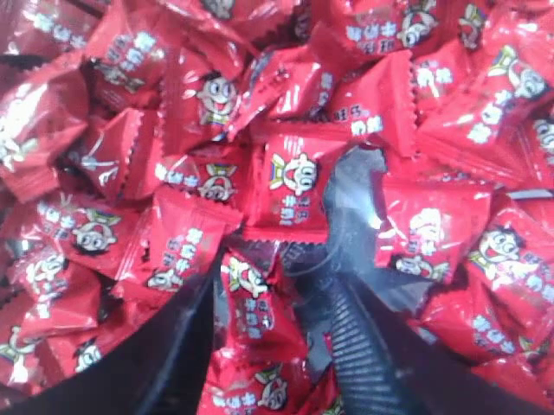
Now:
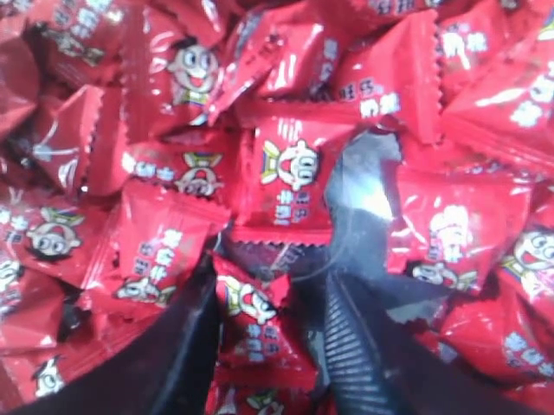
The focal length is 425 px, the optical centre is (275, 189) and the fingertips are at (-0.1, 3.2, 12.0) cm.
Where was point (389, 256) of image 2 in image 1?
[377, 253]
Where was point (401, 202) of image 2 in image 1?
[386, 206]
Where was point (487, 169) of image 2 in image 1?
[455, 178]
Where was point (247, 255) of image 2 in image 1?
[256, 252]
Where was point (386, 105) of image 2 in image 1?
[371, 126]
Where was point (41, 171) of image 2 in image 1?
[87, 179]
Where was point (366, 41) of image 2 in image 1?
[356, 74]
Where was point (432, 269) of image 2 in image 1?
[412, 261]
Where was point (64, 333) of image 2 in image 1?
[101, 317]
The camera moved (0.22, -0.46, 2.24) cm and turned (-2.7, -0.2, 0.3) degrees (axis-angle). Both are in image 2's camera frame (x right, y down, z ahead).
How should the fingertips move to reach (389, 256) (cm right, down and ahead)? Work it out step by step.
In image 1: (377, 253)
Lens distortion: small
With the camera's turn undone = (377, 253) rotated by (2.7, 0.2, -0.3) degrees = (378, 232)
Disparity in y = 232 - 256 = -24 px
Pixels from centre = 232 - 189 = 43 px
Depth = (focal length * move down - pixels from centre * move ahead) / disparity = (425 * (-0.46) - 43 * 2.24) / (-24) = (-195.5 - 96.32) / (-24) = -291.82 / (-24) = 12.2 cm
Right of the camera = (x - centre x) * depth / focal length = (389 - 275) * 12.2 / 425 = 3.3 cm
Down from the camera = (y - centre y) * depth / focal length = (256 - 189) * 12.2 / 425 = 1.9 cm
Offset = (right, down, depth) - fingertips = (3.3, 1.9, 12.2) - (-0.1, 3.2, 12.0) = (3.4, -1.3, 0.2) cm
If I closed now, would that point be between the fingertips? maybe
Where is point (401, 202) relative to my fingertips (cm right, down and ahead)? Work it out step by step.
In image 1: (386, 206)
Lens distortion: small
With the camera's turn undone = (386, 206) rotated by (2.7, 0.2, -0.3) degrees = (388, 185)
Disparity in y = 185 - 202 = -17 px
Pixels from centre = 185 - 189 = -4 px
Depth = (focal length * move down - pixels from centre * move ahead) / disparity = (425 * (-0.46) - (-4) * 2.24) / (-17) = (-195.5 - (-8.96)) / (-17) = -186.54 / (-17) = 11.0 cm
Right of the camera = (x - centre x) * depth / focal length = (401 - 275) * 11.0 / 425 = 3.3 cm
Down from the camera = (y - centre y) * depth / focal length = (202 - 189) * 11.0 / 425 = 0.3 cm
Offset = (right, down, depth) - fingertips = (3.3, 0.3, 11.0) - (-0.1, 3.2, 12.0) = (3.4, -2.9, -1.0) cm
If I closed now, would that point be between the fingertips? no
